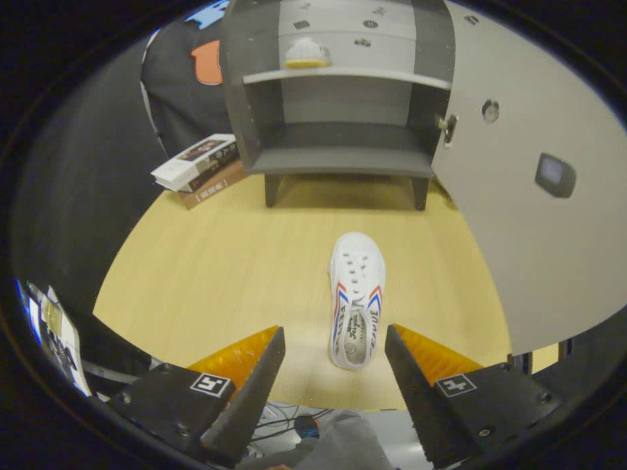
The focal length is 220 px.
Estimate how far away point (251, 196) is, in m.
0.519
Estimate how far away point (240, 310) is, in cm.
31.2
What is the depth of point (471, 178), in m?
0.245
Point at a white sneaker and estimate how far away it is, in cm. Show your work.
Pixel: (355, 295)
Edge pixels: (333, 301), (381, 301)
Apparent size = 381 - 333 = 48 px
Actual size ~ 6.7 cm
Depth = focal length * actual size / apparent size = 220 * 6.7 / 48 = 30.7 cm
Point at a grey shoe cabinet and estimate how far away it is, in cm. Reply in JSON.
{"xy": [335, 101], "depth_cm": 48.6}
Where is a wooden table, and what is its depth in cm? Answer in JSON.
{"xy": [218, 270], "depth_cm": 36.4}
